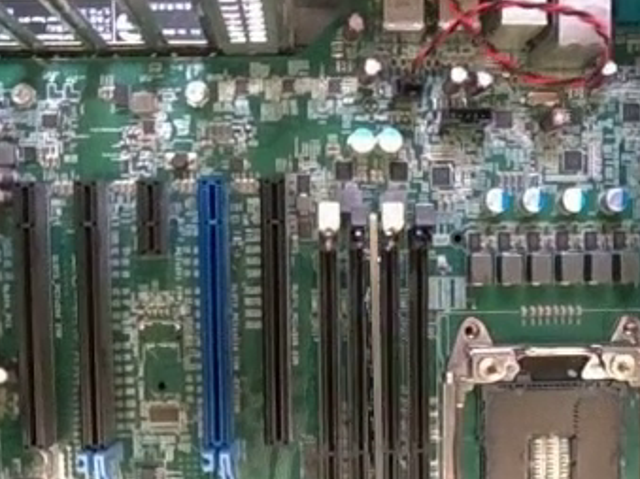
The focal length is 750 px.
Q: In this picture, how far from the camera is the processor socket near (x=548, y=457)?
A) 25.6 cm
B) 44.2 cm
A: A
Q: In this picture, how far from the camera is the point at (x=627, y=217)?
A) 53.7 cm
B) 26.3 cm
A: B
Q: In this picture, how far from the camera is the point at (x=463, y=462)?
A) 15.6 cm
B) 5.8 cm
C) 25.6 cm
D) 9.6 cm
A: C
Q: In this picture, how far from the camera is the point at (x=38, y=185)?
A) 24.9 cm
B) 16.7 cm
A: A
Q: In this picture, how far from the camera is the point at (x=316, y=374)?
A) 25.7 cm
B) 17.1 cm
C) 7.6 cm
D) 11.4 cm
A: A
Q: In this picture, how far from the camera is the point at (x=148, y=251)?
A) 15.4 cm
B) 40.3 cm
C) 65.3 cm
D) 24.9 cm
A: D
